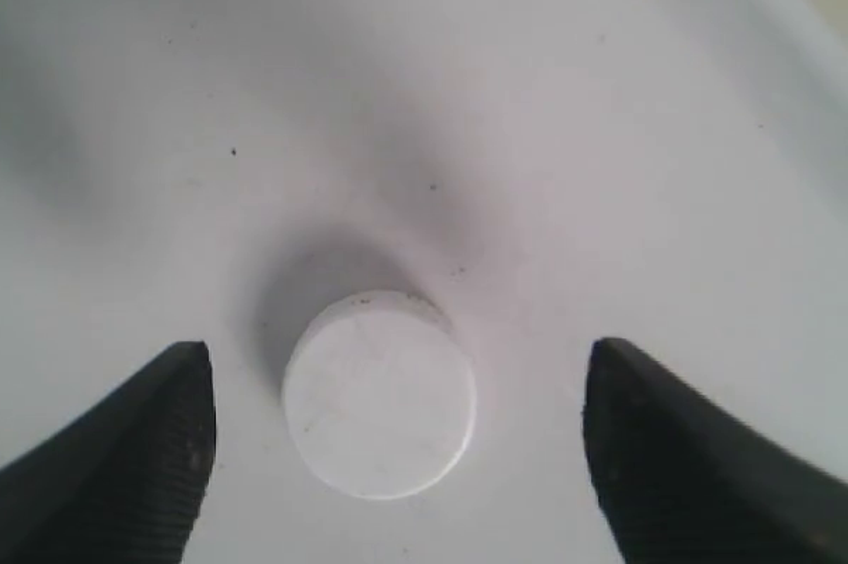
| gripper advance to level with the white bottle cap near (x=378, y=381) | 2.7 cm |
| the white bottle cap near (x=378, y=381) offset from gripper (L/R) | Left 0.5 cm |
